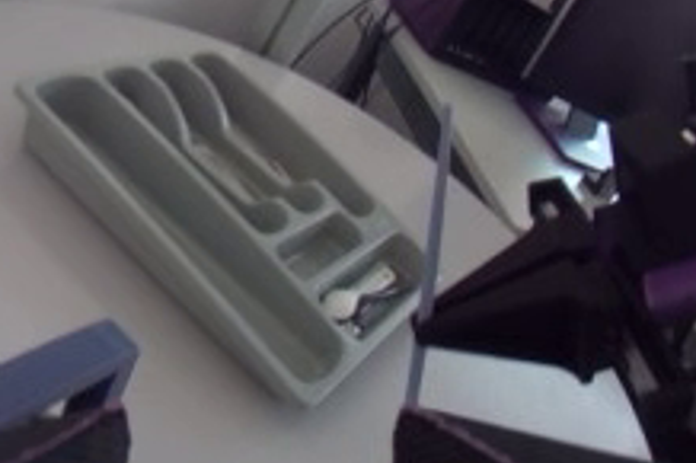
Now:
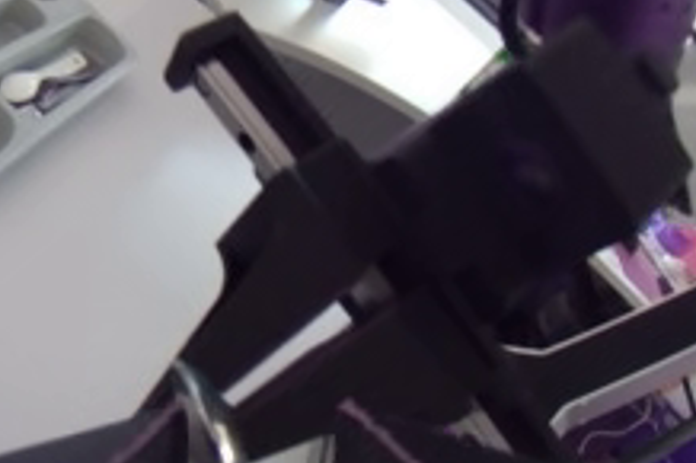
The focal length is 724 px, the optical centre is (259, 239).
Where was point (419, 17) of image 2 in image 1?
hidden
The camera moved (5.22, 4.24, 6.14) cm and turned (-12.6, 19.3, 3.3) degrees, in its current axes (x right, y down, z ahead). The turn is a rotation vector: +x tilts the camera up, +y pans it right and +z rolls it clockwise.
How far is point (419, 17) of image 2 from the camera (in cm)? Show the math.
Same point in image 1: hidden, so can't triangulate
Depth by eye ~ 167.9 cm
